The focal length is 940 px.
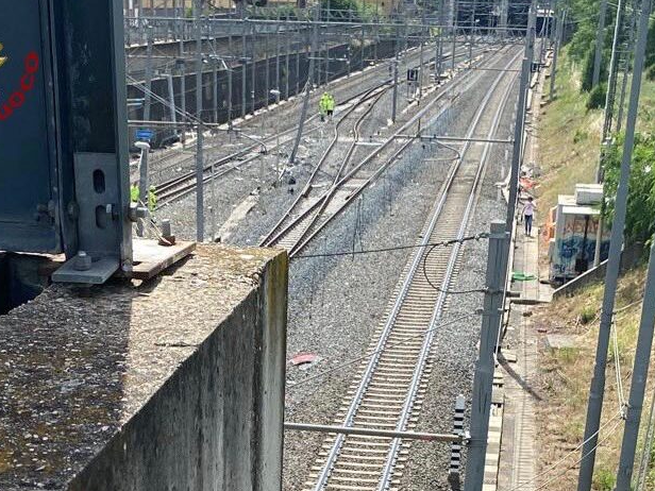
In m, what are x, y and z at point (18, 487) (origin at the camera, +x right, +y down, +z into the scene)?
(-0.64, 0.50, 1.94)

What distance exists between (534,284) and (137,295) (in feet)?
53.1

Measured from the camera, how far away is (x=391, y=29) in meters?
37.3

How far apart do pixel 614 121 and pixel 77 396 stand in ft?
85.1

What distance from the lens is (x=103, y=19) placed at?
3.01 metres

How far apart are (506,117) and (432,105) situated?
4608 mm

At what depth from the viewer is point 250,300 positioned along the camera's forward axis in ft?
10.8

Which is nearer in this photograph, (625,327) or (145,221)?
(145,221)

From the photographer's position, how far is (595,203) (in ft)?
59.0

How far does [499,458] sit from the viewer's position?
11.6m

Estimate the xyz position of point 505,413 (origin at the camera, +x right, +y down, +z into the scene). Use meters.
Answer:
(2.45, 2.32, 12.95)

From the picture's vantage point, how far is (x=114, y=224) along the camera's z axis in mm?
3215

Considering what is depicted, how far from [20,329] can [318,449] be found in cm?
858

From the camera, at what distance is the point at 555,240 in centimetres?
1814

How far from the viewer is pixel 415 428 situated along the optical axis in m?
11.8

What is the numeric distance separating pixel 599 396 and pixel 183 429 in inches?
256

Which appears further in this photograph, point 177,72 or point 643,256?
point 177,72

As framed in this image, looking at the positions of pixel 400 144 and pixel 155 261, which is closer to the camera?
pixel 155 261

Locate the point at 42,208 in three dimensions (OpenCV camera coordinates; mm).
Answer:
(-1000, -128, 3276)

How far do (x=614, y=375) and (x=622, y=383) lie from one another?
543mm

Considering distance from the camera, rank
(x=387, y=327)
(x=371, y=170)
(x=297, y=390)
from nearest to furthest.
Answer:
(x=297, y=390)
(x=387, y=327)
(x=371, y=170)

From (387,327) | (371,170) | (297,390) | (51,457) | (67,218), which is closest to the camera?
(51,457)

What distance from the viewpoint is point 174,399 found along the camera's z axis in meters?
2.52
